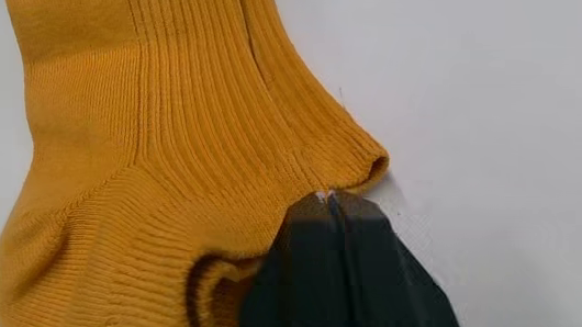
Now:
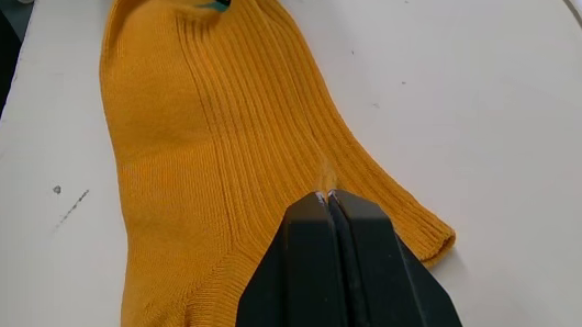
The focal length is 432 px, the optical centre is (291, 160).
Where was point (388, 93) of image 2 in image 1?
out of view
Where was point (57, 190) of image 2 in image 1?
out of view
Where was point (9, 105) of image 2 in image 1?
out of view
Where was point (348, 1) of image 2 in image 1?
out of view
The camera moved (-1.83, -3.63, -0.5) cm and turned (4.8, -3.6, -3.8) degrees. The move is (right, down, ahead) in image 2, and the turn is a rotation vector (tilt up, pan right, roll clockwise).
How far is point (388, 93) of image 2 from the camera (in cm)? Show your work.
In image 1: out of view, so can't triangulate
Depth ≈ 17.8 cm
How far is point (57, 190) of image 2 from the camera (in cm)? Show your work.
In image 1: out of view, so can't triangulate
Depth ≈ 17.1 cm
